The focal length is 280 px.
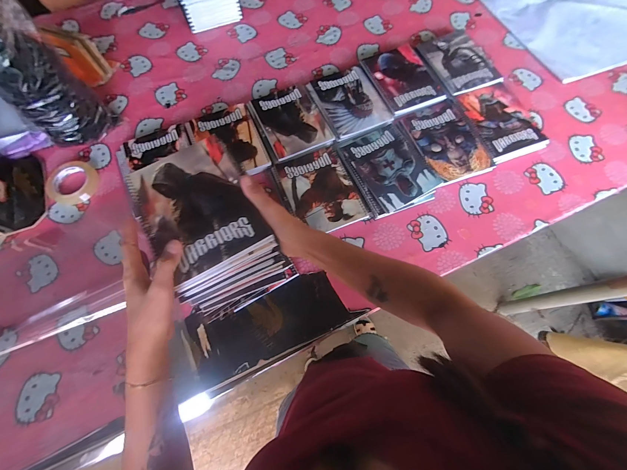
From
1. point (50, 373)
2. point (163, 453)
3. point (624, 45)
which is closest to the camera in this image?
point (163, 453)

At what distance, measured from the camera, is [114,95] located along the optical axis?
79.5 centimetres

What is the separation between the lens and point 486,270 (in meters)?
1.54

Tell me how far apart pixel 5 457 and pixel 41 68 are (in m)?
0.72

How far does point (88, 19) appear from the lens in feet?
3.01

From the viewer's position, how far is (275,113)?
724 mm

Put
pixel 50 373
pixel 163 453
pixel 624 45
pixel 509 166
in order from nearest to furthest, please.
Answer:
pixel 163 453
pixel 50 373
pixel 509 166
pixel 624 45

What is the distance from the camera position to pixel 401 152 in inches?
26.32

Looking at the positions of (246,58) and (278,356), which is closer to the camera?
(278,356)

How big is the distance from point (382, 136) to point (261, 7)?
64.3cm

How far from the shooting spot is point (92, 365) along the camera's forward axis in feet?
1.78

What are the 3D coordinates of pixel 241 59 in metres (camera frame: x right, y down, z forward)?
(-0.213, -0.514, 0.832)

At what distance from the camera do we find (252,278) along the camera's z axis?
1.537ft

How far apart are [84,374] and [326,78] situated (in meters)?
0.86

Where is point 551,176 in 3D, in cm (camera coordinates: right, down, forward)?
(56.8, -13.9, 67.5)

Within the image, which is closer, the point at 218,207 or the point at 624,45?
the point at 218,207

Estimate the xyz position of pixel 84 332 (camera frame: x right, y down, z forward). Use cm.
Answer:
(-45.2, 19.3, 55.9)

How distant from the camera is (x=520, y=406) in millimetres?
200

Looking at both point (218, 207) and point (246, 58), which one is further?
point (246, 58)

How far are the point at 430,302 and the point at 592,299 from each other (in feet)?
3.60

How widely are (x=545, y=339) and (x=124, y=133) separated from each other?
1.73m

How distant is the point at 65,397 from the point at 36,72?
619mm

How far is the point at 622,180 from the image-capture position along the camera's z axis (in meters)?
0.68
